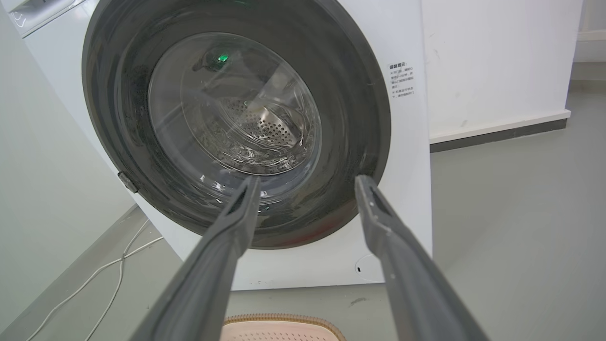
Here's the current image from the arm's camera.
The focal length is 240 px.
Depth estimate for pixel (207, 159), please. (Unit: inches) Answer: I'd estimate 19.9 in.
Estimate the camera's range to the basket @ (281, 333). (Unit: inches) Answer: Around 19.3 in.
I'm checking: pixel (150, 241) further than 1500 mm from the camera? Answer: no
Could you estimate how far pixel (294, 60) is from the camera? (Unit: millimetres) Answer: Around 324 mm.
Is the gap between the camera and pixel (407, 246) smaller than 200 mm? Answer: yes
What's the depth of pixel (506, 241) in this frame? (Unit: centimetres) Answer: It's 61.4 cm away.
